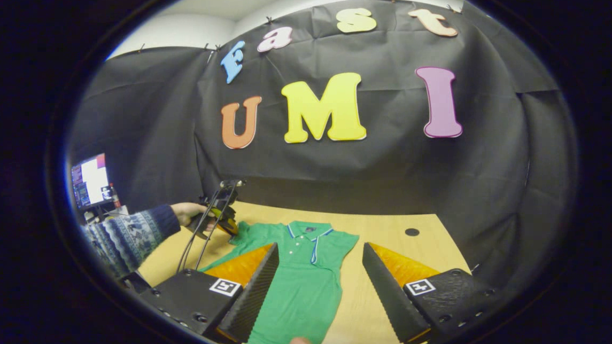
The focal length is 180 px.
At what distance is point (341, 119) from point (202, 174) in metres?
0.983

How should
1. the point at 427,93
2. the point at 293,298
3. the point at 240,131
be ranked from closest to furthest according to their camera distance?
the point at 293,298 → the point at 427,93 → the point at 240,131

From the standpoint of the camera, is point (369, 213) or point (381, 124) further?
point (369, 213)

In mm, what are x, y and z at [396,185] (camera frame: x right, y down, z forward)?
(350, 60, 597)

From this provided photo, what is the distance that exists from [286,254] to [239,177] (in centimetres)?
57.8

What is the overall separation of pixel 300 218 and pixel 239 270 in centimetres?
64.1

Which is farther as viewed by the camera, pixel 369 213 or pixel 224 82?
pixel 224 82

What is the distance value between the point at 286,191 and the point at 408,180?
1.770ft

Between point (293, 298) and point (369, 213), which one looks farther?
point (369, 213)

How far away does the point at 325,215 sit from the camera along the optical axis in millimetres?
732

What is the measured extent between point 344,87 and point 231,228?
722 mm

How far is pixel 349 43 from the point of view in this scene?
544mm

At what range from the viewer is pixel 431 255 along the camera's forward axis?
35.2 cm

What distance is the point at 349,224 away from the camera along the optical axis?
638 millimetres

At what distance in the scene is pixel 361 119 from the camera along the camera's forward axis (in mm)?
585

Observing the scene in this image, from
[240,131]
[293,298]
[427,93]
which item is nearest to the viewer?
[293,298]

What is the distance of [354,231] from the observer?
0.582 m

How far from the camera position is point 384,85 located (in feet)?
1.706

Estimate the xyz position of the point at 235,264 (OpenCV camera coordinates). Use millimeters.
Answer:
(-54, 78, 104)

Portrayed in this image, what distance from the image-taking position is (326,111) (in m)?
0.640

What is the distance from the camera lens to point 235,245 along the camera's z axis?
51.7cm

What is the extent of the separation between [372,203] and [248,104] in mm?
812

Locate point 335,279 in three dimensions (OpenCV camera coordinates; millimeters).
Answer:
(67, 306, 345)
